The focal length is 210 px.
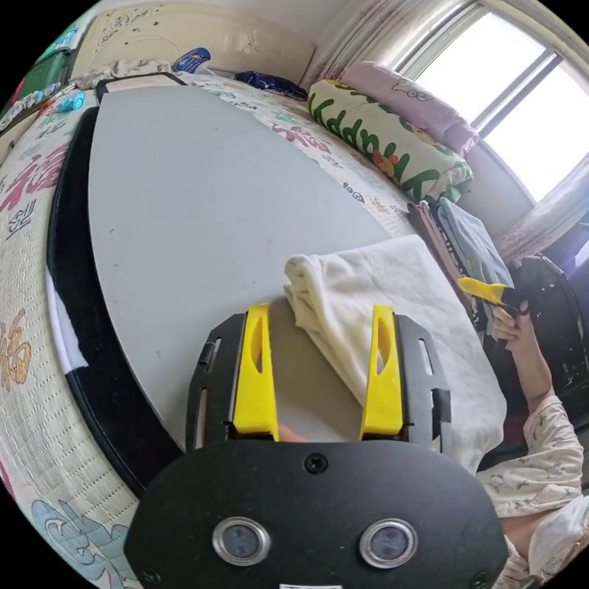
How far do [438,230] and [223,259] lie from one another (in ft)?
3.18

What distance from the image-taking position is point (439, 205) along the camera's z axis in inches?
31.82

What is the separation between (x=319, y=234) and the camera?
45.2cm

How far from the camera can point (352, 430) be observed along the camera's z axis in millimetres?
248

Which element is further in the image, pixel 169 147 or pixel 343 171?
pixel 343 171

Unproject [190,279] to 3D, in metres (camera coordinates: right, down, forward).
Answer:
(-0.148, -0.021, 0.279)

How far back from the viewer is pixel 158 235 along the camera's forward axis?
292 millimetres

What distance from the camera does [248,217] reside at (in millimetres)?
393

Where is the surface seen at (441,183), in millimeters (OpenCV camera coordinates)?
(947, -754, 1037)

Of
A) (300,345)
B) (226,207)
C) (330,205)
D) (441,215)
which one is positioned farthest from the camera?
(441,215)

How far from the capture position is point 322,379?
27.6cm

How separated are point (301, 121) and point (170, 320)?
5.329 ft

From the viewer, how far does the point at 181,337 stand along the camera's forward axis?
236mm

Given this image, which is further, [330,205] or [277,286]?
[330,205]

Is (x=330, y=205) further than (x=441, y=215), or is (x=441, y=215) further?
(x=441, y=215)

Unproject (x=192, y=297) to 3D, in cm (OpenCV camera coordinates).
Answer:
(-13.9, 0.3, 26.7)

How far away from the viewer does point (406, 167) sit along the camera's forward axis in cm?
114.6

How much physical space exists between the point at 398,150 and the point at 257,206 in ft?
4.40

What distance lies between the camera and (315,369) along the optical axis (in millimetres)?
281

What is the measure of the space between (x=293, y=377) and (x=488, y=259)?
1.07 m

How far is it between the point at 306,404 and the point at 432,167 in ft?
5.06

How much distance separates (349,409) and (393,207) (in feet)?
3.05

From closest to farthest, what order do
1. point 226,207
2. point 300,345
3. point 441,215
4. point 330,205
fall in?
point 300,345
point 226,207
point 330,205
point 441,215
